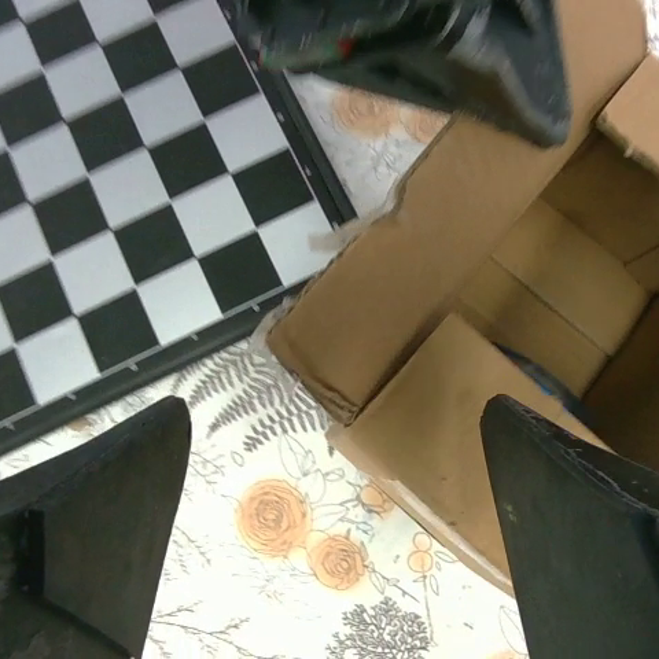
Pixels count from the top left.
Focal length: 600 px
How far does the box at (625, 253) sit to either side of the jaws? 145 millimetres right, roughly.
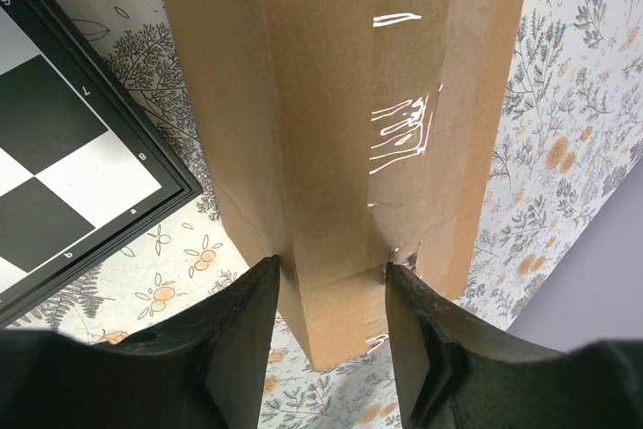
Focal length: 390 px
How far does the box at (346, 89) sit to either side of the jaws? 4 millimetres right, roughly.
